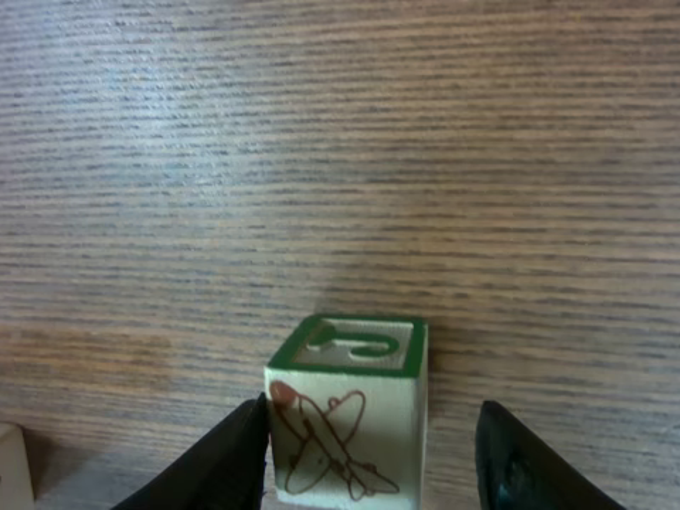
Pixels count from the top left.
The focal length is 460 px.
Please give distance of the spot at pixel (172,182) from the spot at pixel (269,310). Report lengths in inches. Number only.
1.6

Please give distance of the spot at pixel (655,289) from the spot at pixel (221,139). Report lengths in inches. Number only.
4.1

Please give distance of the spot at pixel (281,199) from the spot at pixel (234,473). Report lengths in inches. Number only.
2.4

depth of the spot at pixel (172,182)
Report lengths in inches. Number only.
4.6

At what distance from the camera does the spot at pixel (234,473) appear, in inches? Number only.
3.0

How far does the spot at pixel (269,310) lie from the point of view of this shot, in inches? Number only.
4.7

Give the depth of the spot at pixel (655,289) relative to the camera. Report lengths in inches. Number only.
3.7

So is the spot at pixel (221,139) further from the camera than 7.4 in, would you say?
Nope.

